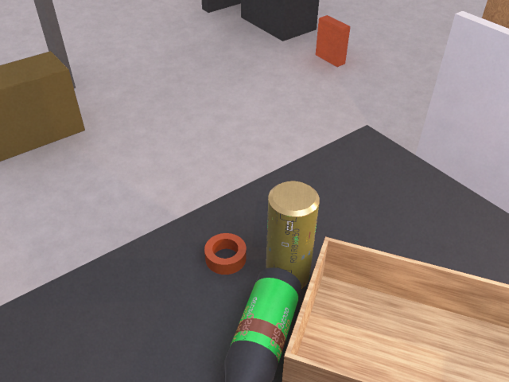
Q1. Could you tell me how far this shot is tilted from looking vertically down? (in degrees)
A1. 48°.

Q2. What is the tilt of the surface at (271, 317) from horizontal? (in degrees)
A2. 19°.

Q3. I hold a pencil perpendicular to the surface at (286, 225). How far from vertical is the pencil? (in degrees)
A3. 90°.

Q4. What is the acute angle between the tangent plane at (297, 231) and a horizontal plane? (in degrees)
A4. 90°.

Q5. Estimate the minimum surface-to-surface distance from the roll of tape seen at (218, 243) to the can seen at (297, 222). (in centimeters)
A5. 2.9 cm.

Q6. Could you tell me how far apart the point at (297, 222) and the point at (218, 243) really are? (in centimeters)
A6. 15.5 cm.

